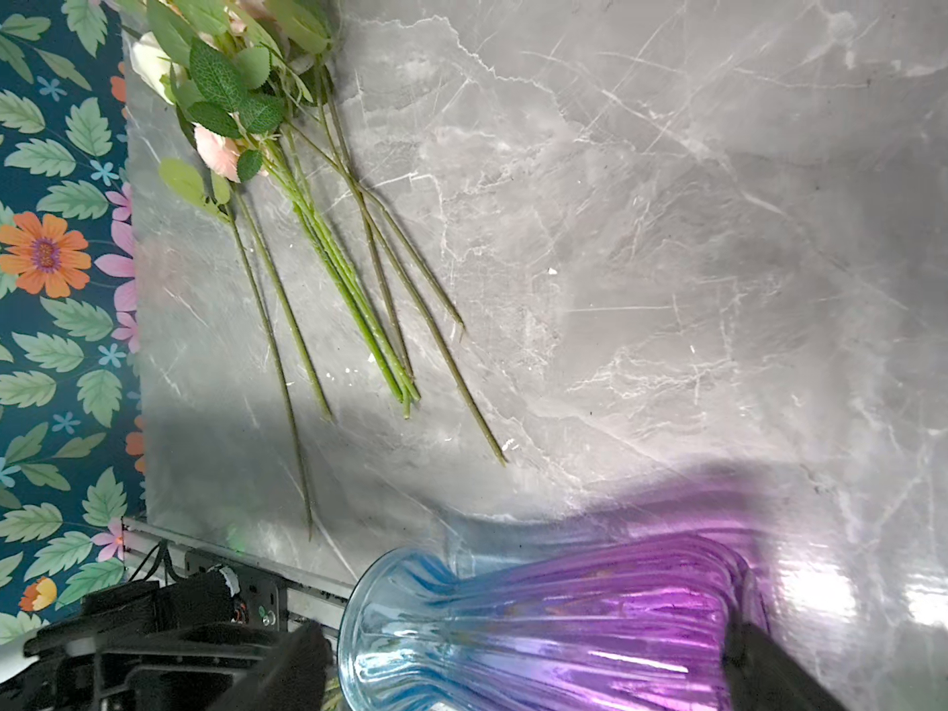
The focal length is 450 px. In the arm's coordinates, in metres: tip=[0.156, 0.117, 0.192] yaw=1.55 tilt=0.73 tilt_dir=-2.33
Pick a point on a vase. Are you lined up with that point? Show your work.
Vase: pixel (571, 647)
Going straight down, the gripper lands at: (705, 484)
Gap right in the picture ≈ -0.035 m
Gap up in the picture ≈ -0.053 m
Picture right, in the arm's axes = (cos(yaw), sin(yaw)) = (cos(1.55), sin(1.55)) = (0.021, 1.000)
Picture up, in the arm's axes = (-sin(yaw), cos(yaw)) = (-1.000, 0.021)
Move = gap right × picture right + gap up × picture up = -0.035 × (0.021, 1.000) + (-0.053) × (-1.000, 0.021) = (0.052, -0.036) m
New position = tip + move = (0.156, 0.117) + (0.052, -0.036) = (0.208, 0.081) m
Length of the move = √(0.052² + (-0.036)²) = 0.063 m
Lined up (within 0.02 m)? 0.063 ≥ 0.02, so no
